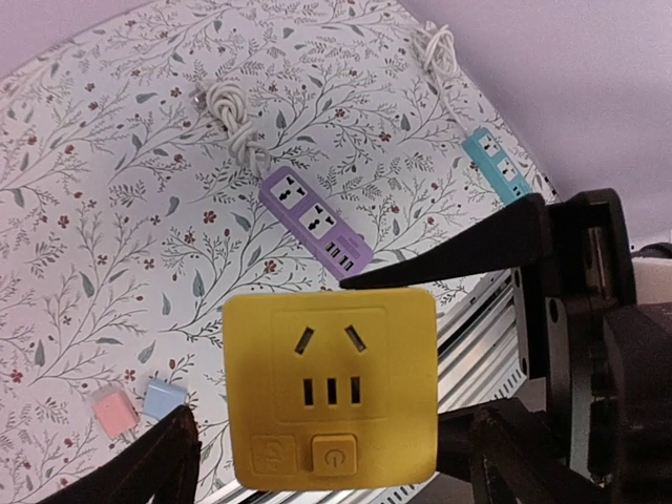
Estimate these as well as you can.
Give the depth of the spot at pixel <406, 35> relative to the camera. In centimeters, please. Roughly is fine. About 60 cm.
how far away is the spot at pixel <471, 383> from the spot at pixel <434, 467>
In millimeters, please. About 417 mm.
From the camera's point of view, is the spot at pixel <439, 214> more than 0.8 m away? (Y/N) N.
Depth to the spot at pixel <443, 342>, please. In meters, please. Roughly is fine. About 0.47 m.
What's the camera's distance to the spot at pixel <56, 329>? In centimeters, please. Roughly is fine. About 33 cm.
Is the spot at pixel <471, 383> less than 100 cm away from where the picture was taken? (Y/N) Y.
